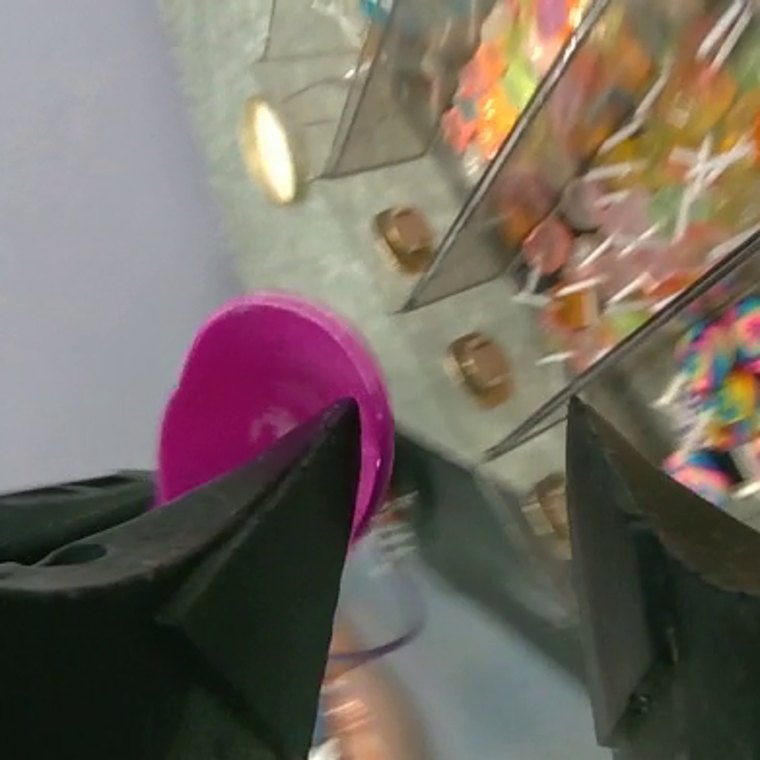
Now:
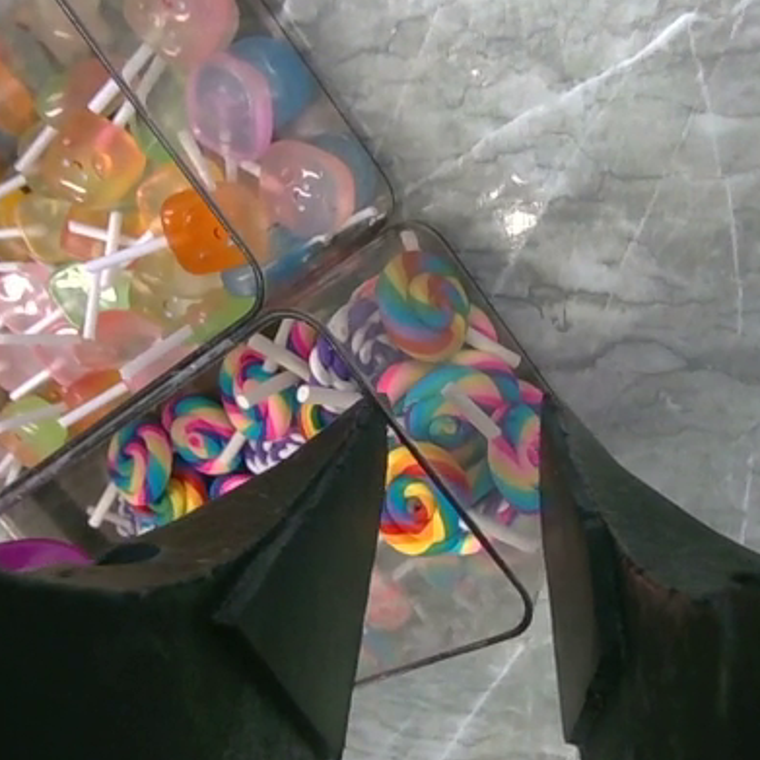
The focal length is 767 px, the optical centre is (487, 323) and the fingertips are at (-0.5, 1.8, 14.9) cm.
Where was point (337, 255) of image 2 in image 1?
out of view
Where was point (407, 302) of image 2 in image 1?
out of view
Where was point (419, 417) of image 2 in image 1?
out of view
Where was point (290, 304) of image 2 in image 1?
out of view
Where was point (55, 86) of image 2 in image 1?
[668, 46]
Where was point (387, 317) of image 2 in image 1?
out of view
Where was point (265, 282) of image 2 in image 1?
out of view
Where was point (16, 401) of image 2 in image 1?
[613, 305]
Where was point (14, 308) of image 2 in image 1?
[619, 230]
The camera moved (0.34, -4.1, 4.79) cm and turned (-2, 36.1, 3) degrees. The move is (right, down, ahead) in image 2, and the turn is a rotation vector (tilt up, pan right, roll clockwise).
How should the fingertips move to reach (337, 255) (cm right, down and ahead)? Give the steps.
Same point in image 1: out of view, so can't triangulate
Depth by eye ~ 18.0 cm
Right of the camera = (x - centre x) * depth / focal length = (337 - 487) * 18.0 / 767 = -3.5 cm
Down from the camera = (y - centre y) * depth / focal length = (255 - 323) * 18.0 / 767 = -1.6 cm
From the fingertips = (right, down, depth) - fingertips = (-3.5, -1.6, 18.0) - (-0.5, 1.8, 14.9) = (-3.0, -3.4, 3.1) cm
Between the fingers? no
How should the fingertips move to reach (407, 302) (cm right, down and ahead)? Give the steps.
Same point in image 1: out of view, so can't triangulate
Depth by eye ~ 17.1 cm
Right of the camera = (x - centre x) * depth / focal length = (407 - 487) * 17.1 / 767 = -1.8 cm
Down from the camera = (y - centre y) * depth / focal length = (302 - 323) * 17.1 / 767 = -0.5 cm
From the fingertips = (right, down, depth) - fingertips = (-1.8, -0.5, 17.1) - (-0.5, 1.8, 14.9) = (-1.3, -2.3, 2.2) cm
Between the fingers? no
